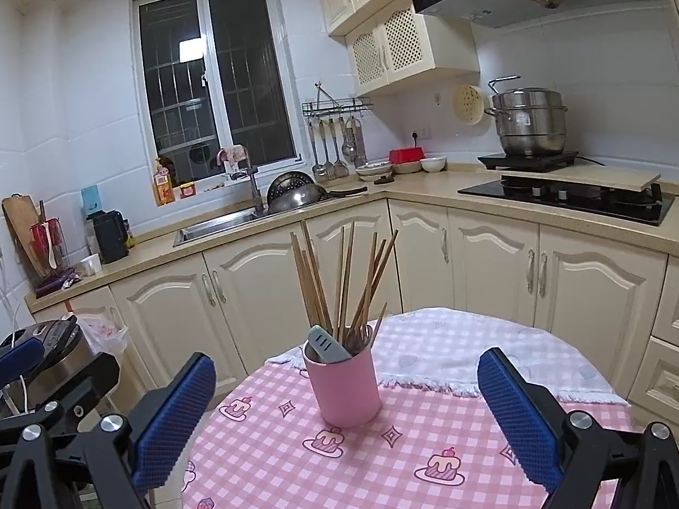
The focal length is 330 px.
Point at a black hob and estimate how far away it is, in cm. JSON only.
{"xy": [562, 192], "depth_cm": 80.9}
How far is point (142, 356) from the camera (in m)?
1.17
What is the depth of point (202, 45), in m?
1.50
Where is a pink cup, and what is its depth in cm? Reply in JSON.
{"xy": [343, 387], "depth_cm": 35.8}
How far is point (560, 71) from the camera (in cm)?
100.1
